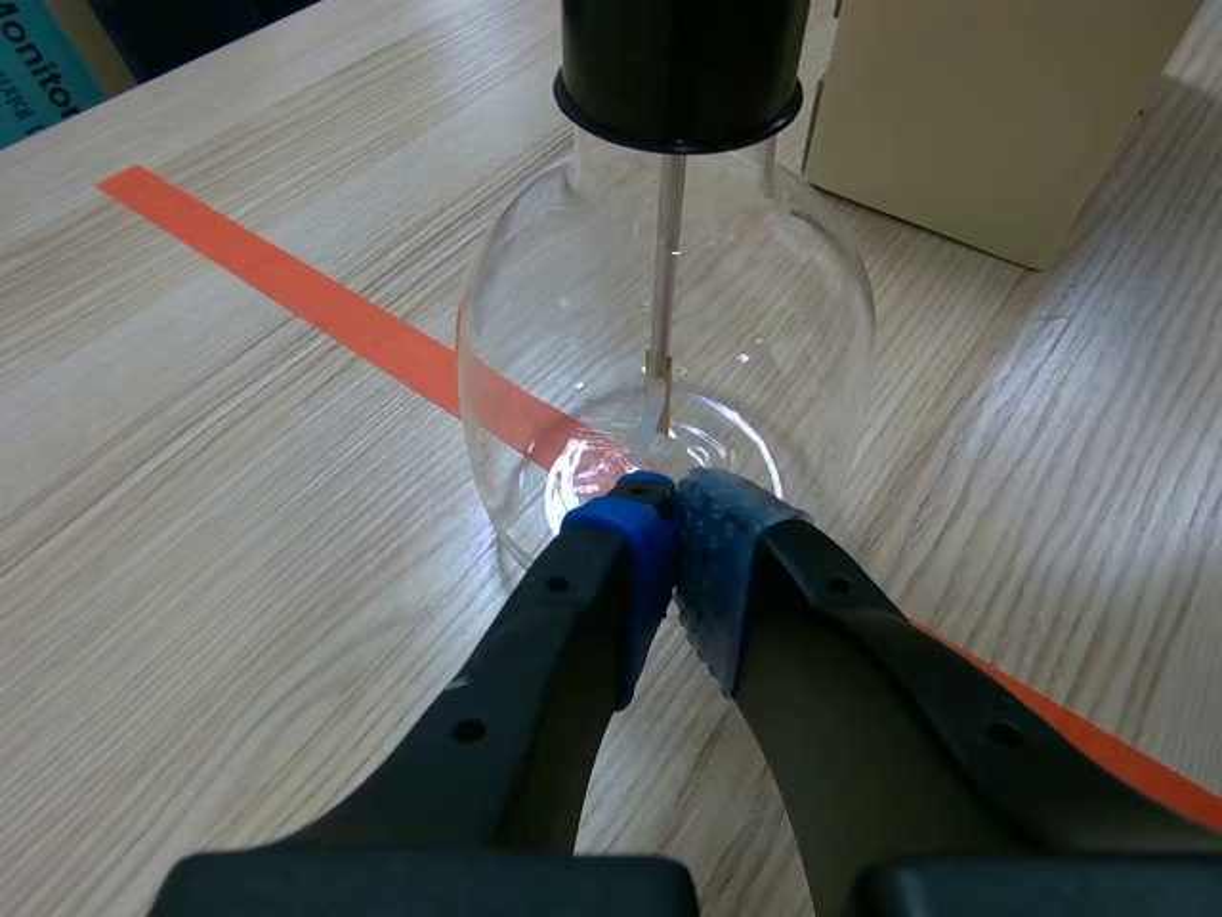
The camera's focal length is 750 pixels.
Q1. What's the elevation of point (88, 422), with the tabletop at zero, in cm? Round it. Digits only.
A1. 0

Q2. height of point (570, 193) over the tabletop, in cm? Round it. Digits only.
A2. 10

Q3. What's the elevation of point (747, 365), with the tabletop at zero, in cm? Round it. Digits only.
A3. 7

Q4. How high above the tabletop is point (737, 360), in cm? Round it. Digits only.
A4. 7

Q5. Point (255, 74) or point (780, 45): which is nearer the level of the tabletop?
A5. point (255, 74)

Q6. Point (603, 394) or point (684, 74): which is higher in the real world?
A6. point (684, 74)

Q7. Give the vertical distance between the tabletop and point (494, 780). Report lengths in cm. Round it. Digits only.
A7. 11

